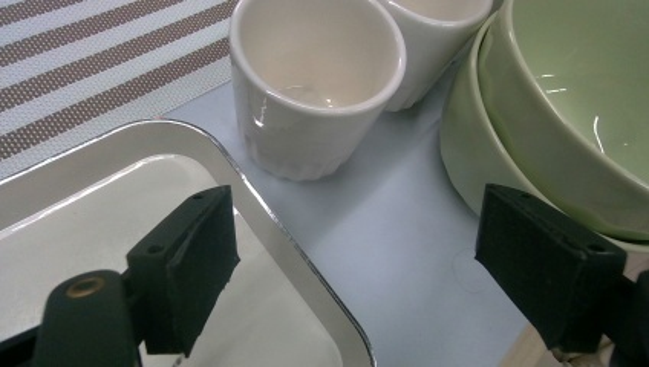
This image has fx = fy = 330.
In the depth comparison of the surface at (46, 271) and the surface at (447, 214), the closer one is the surface at (46, 271).
Measured from the camera, the farther of the white tray near (115, 153) and the surface at (195, 263) is the white tray near (115, 153).
Measured from the camera, the surface at (470, 101) is 5.2 inches away.
